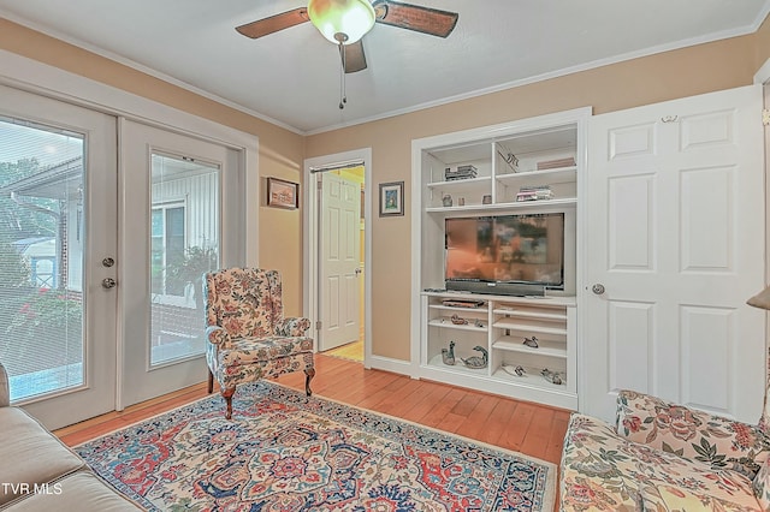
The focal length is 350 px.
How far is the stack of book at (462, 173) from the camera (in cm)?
307.4
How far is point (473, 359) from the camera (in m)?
3.070
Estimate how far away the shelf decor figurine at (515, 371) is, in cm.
294.3
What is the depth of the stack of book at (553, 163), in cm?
266.8
